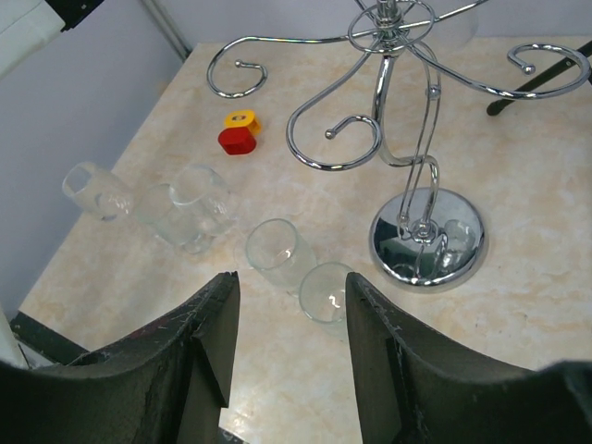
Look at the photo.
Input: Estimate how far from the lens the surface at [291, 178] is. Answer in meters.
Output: 0.656 m
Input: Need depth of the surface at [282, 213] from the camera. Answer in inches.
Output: 24.7 in
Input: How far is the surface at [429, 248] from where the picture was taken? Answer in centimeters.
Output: 49.7 cm
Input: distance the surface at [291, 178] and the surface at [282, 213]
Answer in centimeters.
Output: 6.6 cm
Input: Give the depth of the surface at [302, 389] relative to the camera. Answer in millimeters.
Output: 484 mm
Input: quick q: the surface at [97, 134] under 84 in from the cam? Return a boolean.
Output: True
